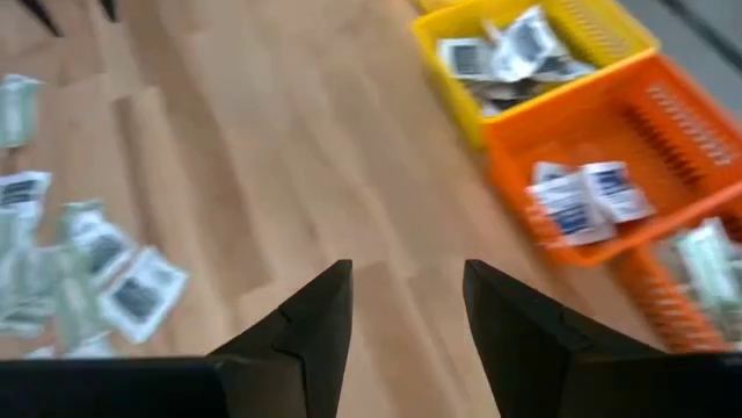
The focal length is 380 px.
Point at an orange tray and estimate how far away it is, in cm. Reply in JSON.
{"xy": [634, 116], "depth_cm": 30.3}
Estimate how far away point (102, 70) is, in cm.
36.9
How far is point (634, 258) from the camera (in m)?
0.233
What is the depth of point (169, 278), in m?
0.284
